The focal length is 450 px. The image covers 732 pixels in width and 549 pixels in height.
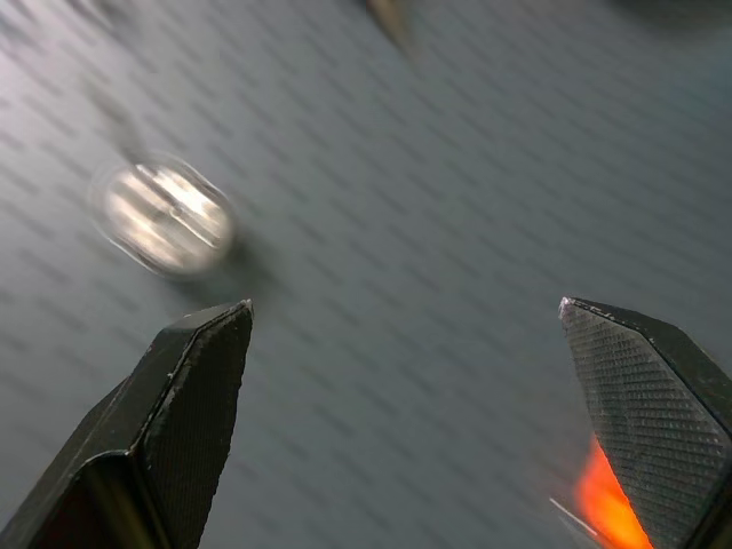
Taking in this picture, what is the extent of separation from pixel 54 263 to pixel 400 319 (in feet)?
0.602

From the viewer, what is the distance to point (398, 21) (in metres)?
0.285

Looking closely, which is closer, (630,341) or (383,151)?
(630,341)

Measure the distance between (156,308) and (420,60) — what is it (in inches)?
8.38

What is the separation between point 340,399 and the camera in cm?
22.6

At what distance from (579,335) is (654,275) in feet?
0.714

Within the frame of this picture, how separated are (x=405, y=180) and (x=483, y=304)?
3.28 inches

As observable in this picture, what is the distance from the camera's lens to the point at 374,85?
0.891 ft

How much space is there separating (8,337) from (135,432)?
22.5cm

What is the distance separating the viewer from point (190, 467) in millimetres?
69

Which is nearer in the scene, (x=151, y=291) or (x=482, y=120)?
(x=151, y=291)

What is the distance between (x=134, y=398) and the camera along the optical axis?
0.210ft

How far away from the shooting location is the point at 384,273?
0.245m

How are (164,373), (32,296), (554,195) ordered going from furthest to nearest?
(554,195) → (32,296) → (164,373)

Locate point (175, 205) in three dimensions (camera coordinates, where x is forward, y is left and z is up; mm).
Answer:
(232, 99, 37)

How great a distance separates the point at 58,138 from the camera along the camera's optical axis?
0.805 feet

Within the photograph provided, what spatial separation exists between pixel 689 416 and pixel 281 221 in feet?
0.684

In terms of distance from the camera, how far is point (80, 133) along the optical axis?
248 mm

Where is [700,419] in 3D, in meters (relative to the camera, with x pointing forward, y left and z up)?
(0.061, -0.045, -0.020)

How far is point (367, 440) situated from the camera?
22.3 centimetres

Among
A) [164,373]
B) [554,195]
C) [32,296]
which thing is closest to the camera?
[164,373]

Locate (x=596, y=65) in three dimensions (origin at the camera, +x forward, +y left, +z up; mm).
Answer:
(305, -155, 143)

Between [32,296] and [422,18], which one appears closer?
[32,296]
